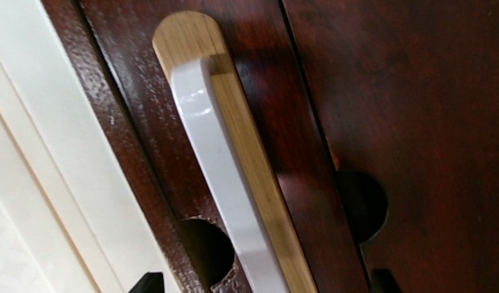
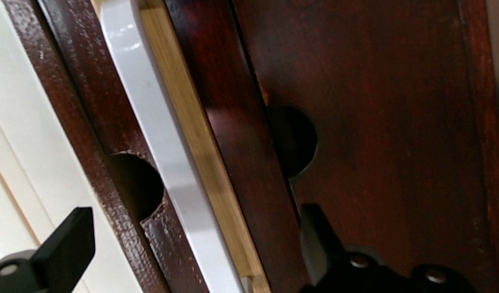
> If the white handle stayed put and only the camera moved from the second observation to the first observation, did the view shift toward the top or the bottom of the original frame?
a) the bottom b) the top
b) the top
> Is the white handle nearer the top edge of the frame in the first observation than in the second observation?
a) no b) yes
a) no
